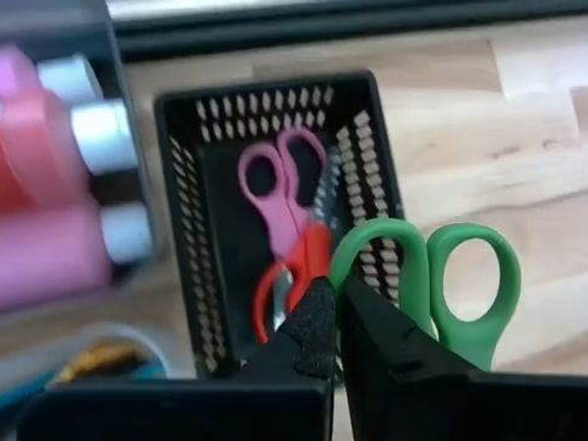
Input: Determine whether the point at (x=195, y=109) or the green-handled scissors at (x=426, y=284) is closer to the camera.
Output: the green-handled scissors at (x=426, y=284)
